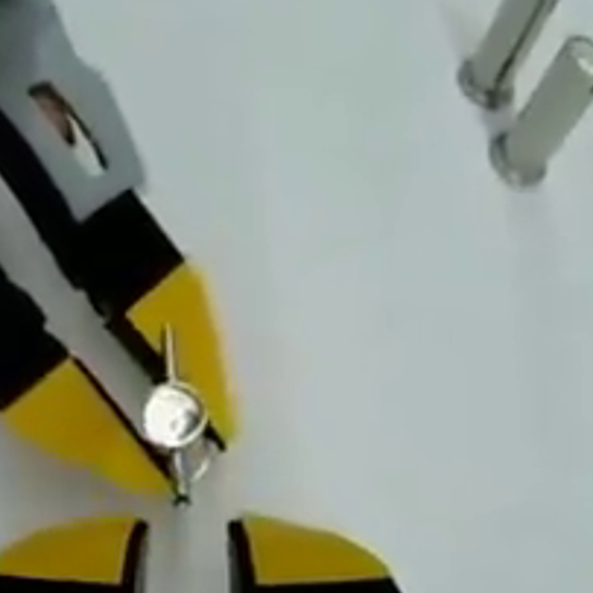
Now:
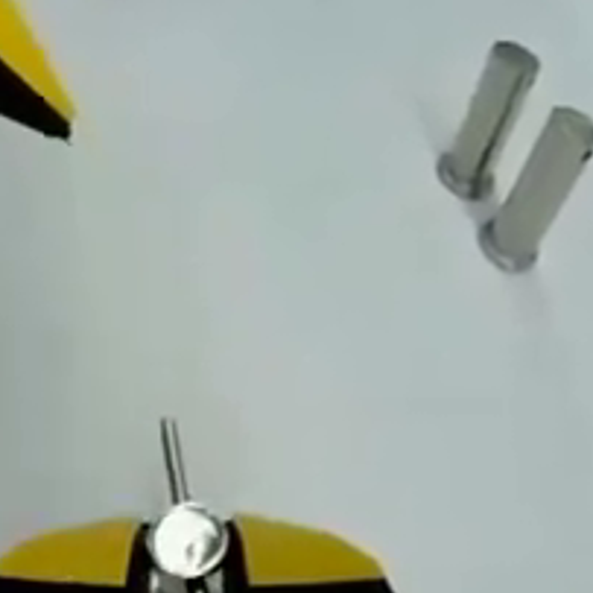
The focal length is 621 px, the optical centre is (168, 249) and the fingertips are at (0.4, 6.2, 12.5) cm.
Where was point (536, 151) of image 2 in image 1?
[548, 76]
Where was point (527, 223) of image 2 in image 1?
[536, 143]
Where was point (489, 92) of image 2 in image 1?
[511, 9]
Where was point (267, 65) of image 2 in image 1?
out of view
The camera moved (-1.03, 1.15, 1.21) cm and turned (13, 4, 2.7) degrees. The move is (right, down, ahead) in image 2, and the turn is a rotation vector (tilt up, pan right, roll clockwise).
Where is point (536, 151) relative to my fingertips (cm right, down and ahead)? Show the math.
Same point in image 1: (548, 76)
Lens distortion: too large to triangulate
Estimated depth ≈ 18.2 cm
Right of the camera ≈ 12.5 cm
Down from the camera ≈ -3.3 cm
From the fingertips = (right, down, depth) - fingertips = (12.5, -3.3, 18.2) - (0.4, 6.2, 12.5) = (12.1, -9.5, 5.7) cm
Between the fingers? no
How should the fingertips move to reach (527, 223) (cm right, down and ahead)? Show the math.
Same point in image 1: (536, 143)
Lens distortion: noticeable, but triangulation still works here
Without the rotation = (536, 143) rotated by (-13, -4, -2.7) degrees = (473, 271)
Shift in x = 473 - 527 = -54 px
Pixels from centre = 473 - 168 = 305 px
Depth = (focal length · move right - pixels from centre · move ahead) / shift = (621 · (-1.03) - 305 · 1.21) / (-54) = (-639.63 - 369.05) / (-54) = -1008.68 / (-54) = 18.7 cm
Right of the camera ≈ 12.3 cm
Down from the camera ≈ -0.9 cm
From the fingertips = (right, down, depth) - fingertips = (12.3, -0.9, 18.7) - (0.4, 6.2, 12.5) = (11.9, -7.1, 6.2) cm
Between the fingers? no
